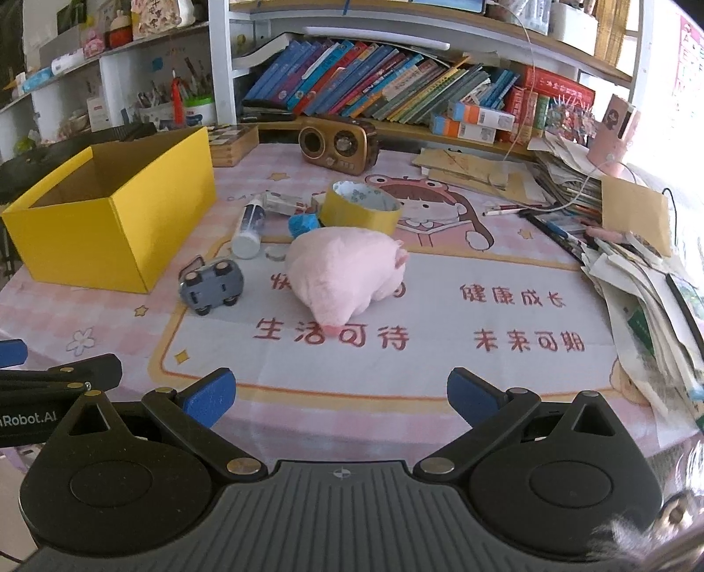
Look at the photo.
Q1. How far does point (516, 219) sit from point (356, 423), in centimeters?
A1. about 39.9 centimeters

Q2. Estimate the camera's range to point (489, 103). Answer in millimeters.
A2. about 592 millimeters

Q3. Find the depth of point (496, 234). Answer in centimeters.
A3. about 40.7 centimeters

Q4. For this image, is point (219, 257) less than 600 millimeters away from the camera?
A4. yes

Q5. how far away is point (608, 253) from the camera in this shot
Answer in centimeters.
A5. about 33.9 centimeters

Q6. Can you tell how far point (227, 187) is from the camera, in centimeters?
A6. about 48.2 centimeters

